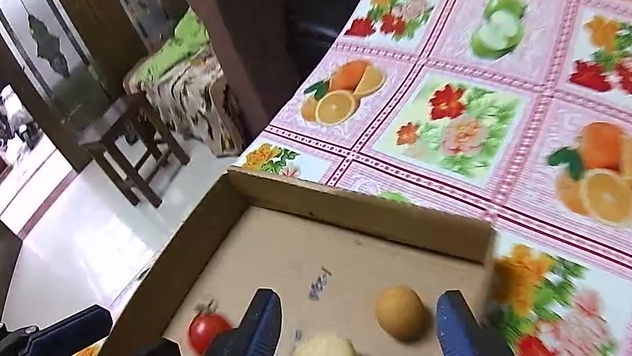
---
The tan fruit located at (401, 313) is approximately 26 mm in width.
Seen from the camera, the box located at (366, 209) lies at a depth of 227 mm.
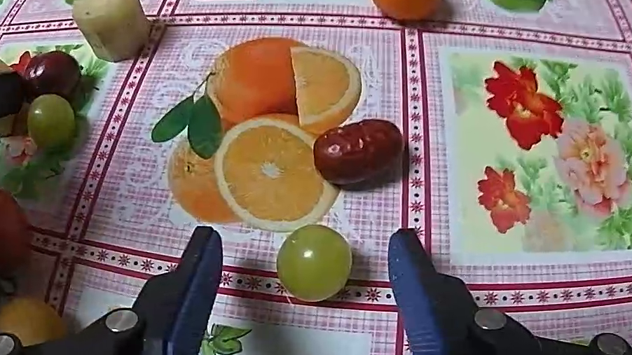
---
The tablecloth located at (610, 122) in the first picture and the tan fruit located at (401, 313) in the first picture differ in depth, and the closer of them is the tan fruit.
